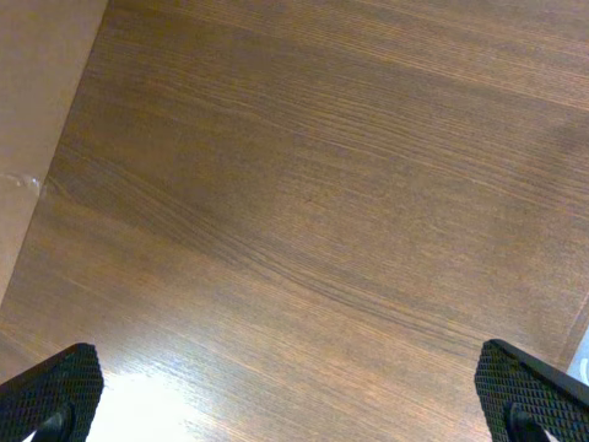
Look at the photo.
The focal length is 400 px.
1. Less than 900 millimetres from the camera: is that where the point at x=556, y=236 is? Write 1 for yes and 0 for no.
1
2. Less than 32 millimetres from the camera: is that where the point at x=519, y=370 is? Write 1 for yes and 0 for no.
0
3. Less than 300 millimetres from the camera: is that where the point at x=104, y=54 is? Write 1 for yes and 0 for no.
0
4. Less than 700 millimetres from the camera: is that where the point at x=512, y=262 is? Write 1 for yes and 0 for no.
1
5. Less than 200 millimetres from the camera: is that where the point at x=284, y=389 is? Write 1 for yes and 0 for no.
0
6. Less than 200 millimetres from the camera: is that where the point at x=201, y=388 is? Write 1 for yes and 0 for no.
0
